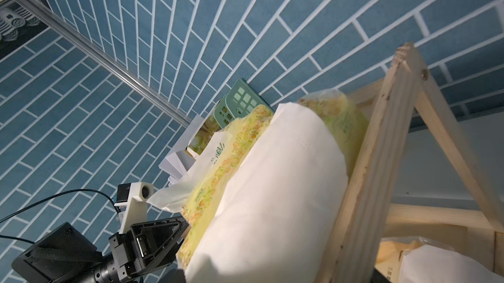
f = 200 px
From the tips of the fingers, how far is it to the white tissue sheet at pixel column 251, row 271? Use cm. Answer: roughly 2.0 cm
